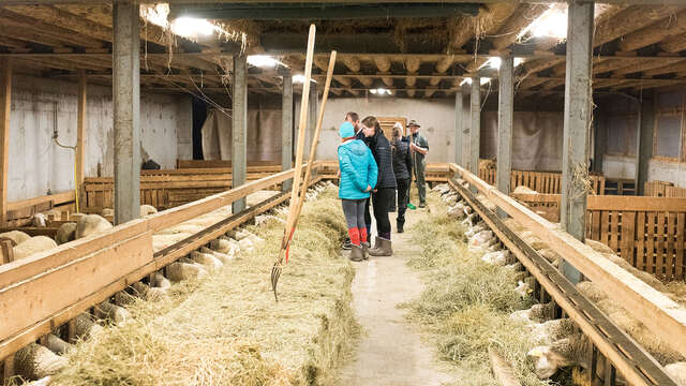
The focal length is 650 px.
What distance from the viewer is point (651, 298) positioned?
10.5 feet

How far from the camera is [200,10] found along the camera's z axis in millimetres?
7305

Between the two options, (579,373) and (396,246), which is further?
(396,246)

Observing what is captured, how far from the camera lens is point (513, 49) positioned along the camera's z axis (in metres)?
9.28

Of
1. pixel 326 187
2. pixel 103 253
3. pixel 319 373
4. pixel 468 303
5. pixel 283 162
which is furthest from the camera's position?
pixel 326 187

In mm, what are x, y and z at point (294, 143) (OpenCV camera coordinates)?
(-1672, -1709, 22141)

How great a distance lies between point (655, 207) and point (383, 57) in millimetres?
4493

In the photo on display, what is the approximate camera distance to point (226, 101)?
21891 millimetres

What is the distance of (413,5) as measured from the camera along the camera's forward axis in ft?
23.7

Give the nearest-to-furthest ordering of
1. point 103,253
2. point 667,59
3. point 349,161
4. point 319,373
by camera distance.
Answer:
point 319,373 < point 103,253 < point 349,161 < point 667,59

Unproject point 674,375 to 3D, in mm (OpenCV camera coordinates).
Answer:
(1775, 978, 3455)

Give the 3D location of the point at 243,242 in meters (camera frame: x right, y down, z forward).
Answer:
(-1.23, 0.62, 8.00)

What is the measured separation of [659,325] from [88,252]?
3.67 meters

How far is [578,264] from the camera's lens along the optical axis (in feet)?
14.7

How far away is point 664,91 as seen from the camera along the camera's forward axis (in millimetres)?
16391

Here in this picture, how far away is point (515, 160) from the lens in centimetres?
2230

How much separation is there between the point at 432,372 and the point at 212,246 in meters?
3.78

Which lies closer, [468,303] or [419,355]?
[419,355]

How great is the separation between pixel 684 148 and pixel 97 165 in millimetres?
13750

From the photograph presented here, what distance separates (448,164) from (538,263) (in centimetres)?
1268

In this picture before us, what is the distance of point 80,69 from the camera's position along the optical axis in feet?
42.0

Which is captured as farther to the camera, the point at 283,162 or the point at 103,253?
the point at 283,162

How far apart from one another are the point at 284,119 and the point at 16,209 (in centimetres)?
533
